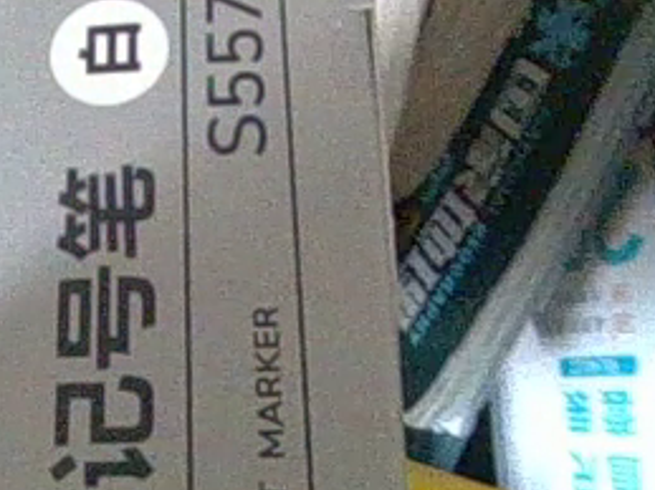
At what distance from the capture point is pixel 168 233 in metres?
0.070

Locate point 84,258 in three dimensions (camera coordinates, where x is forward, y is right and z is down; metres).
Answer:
(0.069, -0.017, 0.001)

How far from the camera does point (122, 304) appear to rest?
0.225 ft

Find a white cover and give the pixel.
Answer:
[605,395]

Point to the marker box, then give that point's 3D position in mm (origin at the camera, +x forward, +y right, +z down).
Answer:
(173,281), at (69, -11, 3)

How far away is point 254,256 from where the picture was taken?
7.0 centimetres

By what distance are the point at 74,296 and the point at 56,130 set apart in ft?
0.041

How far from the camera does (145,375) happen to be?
0.068 meters

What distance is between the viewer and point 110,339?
68 mm

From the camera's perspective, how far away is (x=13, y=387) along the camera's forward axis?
0.219 feet

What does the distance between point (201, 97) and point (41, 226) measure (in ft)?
0.049

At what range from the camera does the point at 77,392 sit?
0.067m

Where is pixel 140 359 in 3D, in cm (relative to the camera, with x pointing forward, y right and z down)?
(6.8, -1.3, 0.8)

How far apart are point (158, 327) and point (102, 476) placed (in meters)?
0.010

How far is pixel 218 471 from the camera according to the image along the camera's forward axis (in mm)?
67
